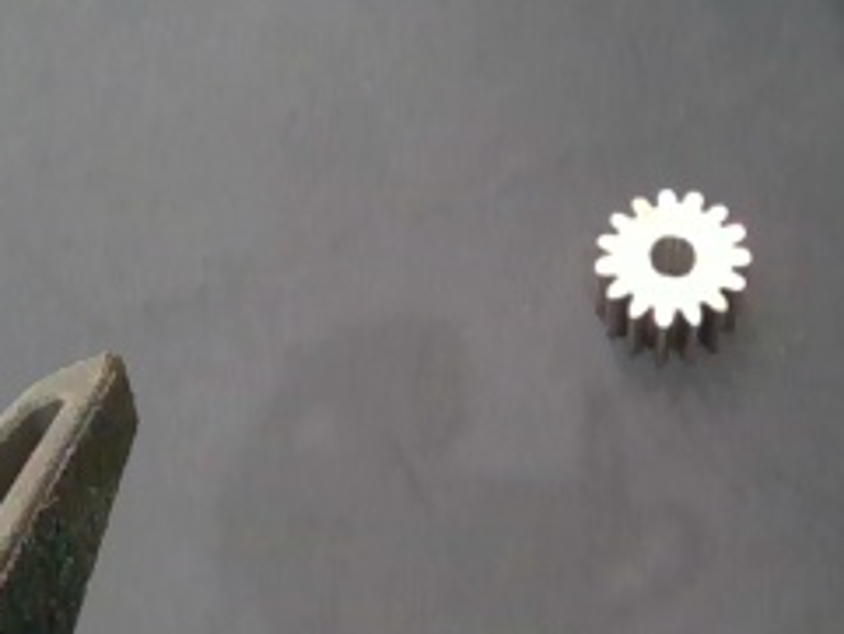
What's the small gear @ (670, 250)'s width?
It's about 0.050 m across.
